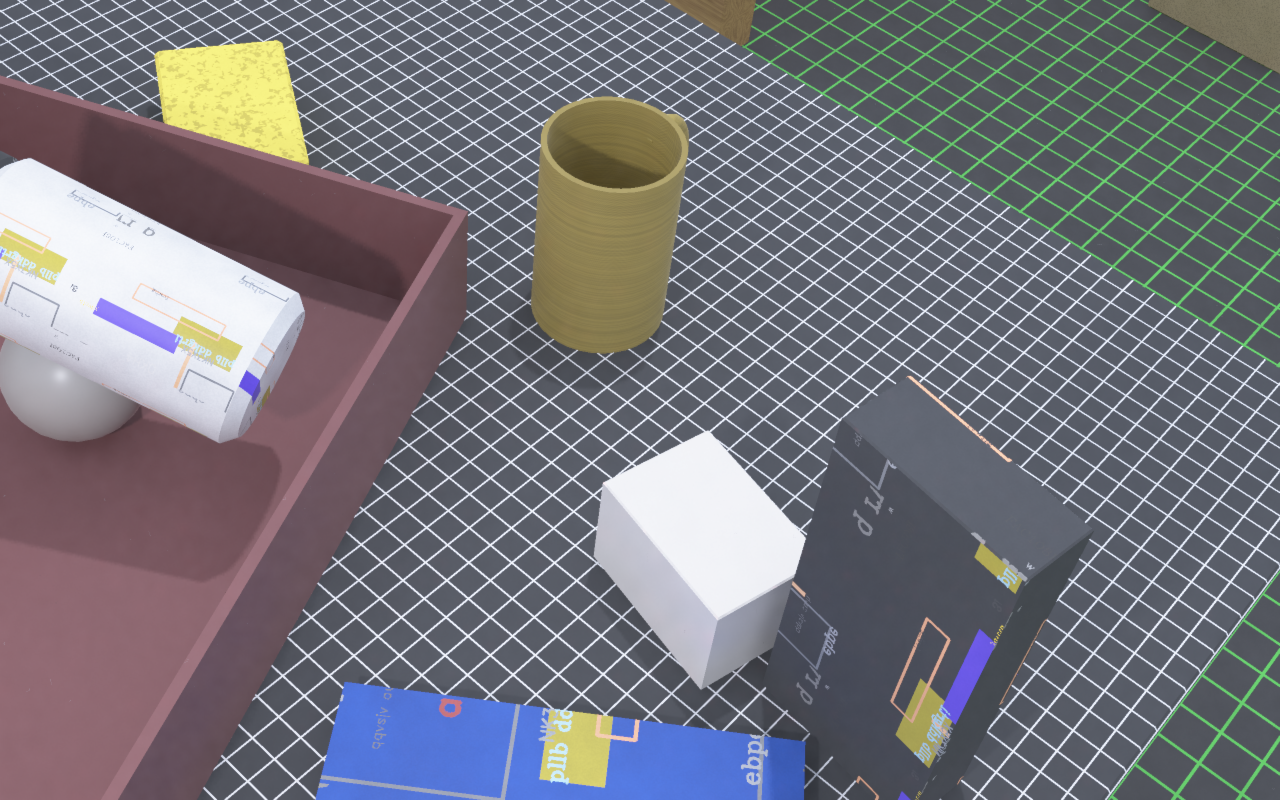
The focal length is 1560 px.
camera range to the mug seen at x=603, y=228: 75 cm
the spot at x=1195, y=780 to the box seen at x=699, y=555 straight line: 111 cm
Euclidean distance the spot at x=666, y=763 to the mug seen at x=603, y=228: 26 cm
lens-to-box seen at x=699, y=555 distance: 67 cm
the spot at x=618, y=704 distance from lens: 68 cm
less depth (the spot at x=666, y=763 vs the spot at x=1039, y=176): the spot at x=666, y=763
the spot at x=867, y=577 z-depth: 59 cm
